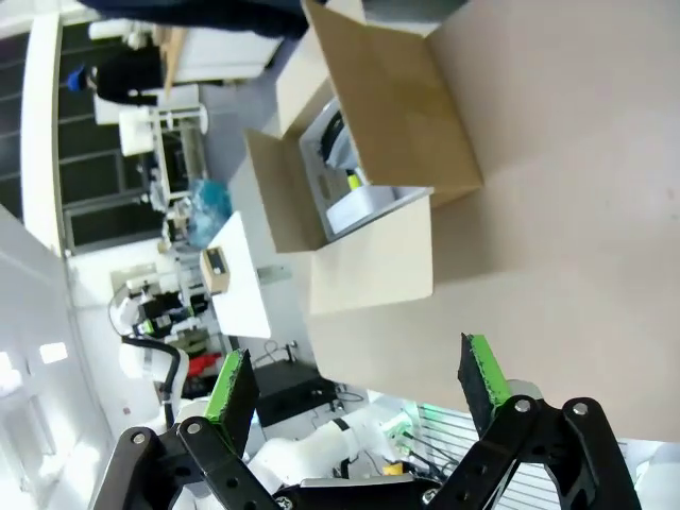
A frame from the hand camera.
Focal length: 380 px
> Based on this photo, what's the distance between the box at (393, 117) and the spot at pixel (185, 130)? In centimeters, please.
471.6cm.
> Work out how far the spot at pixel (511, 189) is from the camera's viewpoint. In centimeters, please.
45.4cm.
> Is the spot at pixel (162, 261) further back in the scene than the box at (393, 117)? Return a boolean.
True
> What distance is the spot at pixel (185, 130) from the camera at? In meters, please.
4.420m.
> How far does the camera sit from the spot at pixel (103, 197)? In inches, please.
180.6in.
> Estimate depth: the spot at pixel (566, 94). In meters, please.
0.352m.
